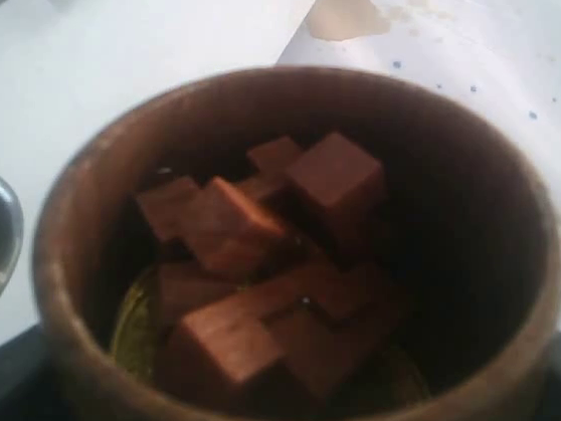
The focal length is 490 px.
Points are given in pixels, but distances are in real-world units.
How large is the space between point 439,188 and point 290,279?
3.6 cm

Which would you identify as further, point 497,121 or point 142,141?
point 497,121

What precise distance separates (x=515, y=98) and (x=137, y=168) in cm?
70.3

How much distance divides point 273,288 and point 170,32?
38.3 centimetres

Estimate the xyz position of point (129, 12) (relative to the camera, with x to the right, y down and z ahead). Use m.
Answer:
(-0.111, -0.146, 0.363)

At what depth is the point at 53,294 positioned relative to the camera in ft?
0.219

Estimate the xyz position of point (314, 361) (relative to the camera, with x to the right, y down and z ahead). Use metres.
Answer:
(0.005, 0.023, 0.077)

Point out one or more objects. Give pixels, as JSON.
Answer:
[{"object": "wooden cup", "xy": [73, 226]}]

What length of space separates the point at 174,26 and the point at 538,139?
19.88 inches

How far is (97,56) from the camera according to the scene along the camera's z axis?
353 mm

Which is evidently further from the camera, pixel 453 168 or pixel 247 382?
pixel 453 168

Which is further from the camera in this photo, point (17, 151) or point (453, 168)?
point (17, 151)

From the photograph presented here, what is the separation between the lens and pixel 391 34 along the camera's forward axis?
0.745 meters

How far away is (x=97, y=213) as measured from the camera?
0.279 feet

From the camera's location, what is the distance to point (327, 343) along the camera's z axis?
0.082 meters

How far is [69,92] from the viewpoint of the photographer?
1.131 feet

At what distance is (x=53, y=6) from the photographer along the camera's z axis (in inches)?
11.88

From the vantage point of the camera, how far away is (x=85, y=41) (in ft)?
1.106
